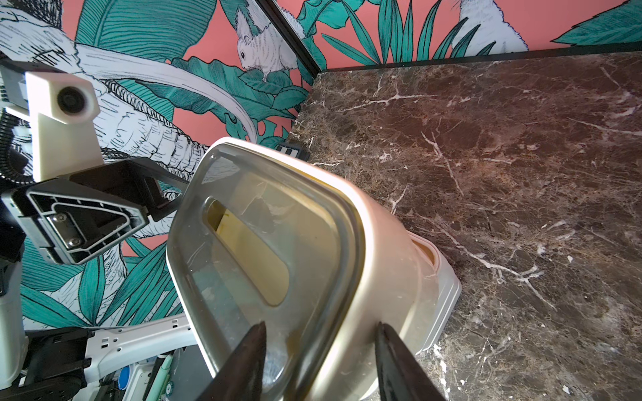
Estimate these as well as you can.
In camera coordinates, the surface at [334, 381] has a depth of 85 mm.
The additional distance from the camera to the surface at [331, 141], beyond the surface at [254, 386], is 592 mm.
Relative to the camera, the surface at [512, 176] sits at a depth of 388 mm.
